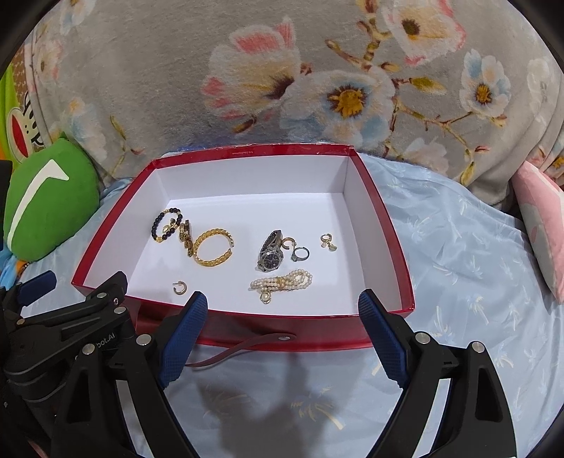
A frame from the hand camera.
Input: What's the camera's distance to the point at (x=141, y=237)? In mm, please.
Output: 286 millimetres
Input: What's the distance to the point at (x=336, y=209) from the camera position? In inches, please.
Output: 12.9 inches
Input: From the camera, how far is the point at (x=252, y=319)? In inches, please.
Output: 5.4 inches
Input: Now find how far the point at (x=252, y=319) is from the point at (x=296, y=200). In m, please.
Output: 0.238 metres
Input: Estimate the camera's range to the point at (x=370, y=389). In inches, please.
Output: 6.3 inches
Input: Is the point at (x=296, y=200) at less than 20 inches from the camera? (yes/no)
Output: Yes
